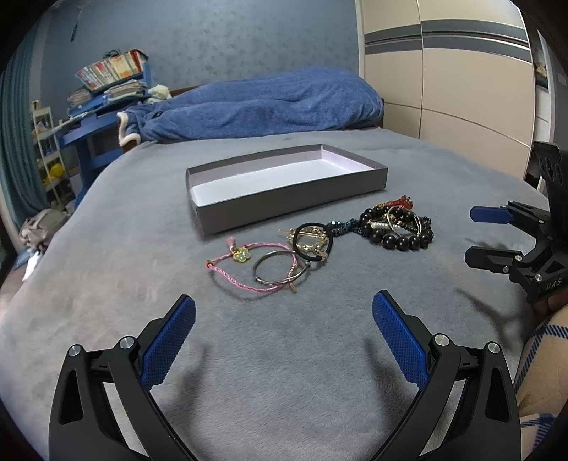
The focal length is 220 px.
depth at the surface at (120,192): 15 in.
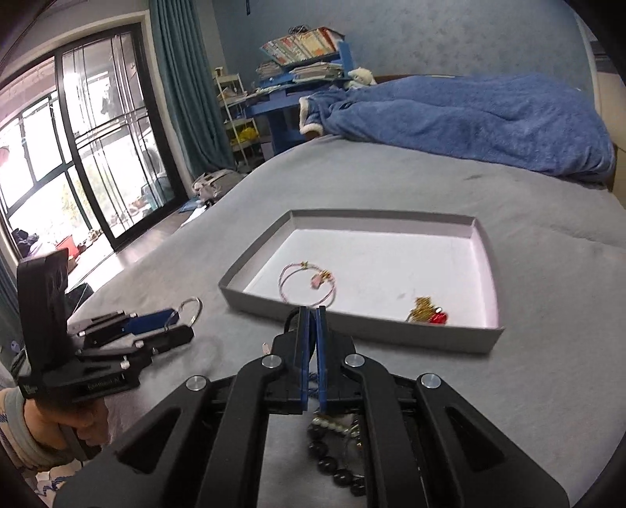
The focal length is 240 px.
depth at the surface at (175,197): 75 in.
